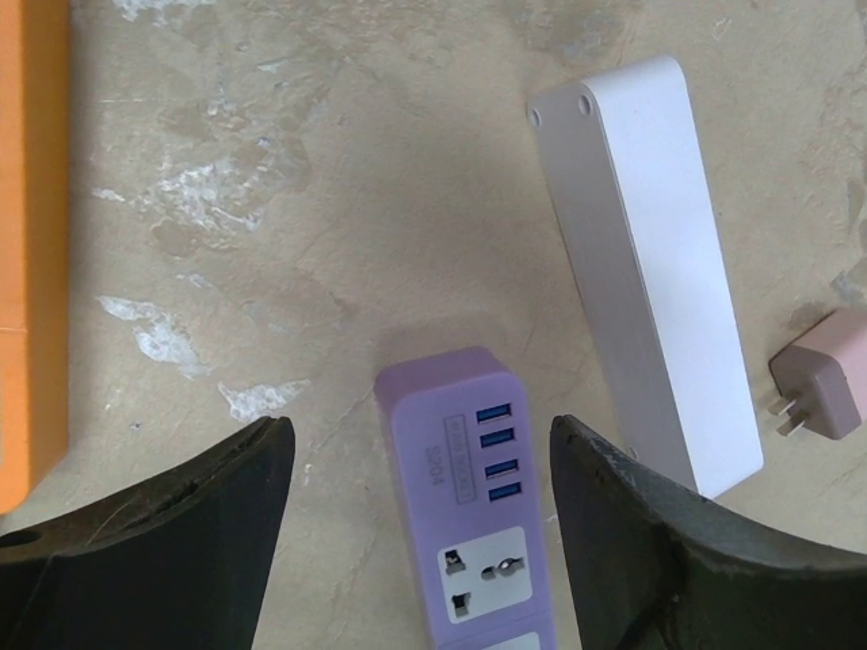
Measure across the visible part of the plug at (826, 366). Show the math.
Actual size: about 4.5 cm
Edges: (804, 335), (866, 420)
Size in the image = sqrt((866 - 804)^2 + (420 - 335)^2) = 105 px
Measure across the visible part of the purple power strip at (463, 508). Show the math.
Actual size: about 5.0 cm
Edges: (404, 521), (538, 492)
Size in the image = sqrt((538 - 404)^2 + (521 - 492)^2) = 137 px
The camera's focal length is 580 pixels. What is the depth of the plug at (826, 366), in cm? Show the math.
Distance from the camera = focal length * actual size / size in the image = 580 * 4.5 / 105 = 24.9 cm
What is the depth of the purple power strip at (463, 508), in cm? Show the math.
Distance from the camera = focal length * actual size / size in the image = 580 * 5.0 / 137 = 21.2 cm
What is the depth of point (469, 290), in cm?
22.1
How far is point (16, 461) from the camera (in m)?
0.164
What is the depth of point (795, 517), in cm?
29.6
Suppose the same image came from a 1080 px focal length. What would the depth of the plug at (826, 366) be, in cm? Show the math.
Distance from the camera = focal length * actual size / size in the image = 1080 * 4.5 / 105 = 46.3 cm
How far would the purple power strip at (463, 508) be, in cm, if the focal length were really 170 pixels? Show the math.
Distance from the camera = focal length * actual size / size in the image = 170 * 5.0 / 137 = 6.2 cm
